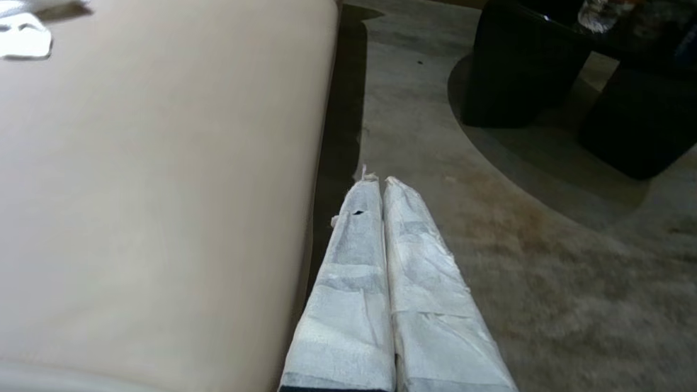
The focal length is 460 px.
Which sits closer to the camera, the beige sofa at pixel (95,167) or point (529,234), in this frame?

Of the beige sofa at pixel (95,167) and point (529,234), nearest the camera position is the beige sofa at pixel (95,167).

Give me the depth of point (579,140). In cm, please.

The distance between the lens and point (579,140) is 141.2 cm.

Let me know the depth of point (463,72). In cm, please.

The distance from the camera to point (463,72) comes out to 162.0 cm.

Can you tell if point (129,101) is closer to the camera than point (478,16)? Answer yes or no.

Yes.

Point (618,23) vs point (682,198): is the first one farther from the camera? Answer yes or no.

No.

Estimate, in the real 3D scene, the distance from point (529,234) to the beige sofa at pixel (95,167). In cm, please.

A straight line from point (529,234) to the beige sofa at pixel (95,167) would be 94.8 cm long.

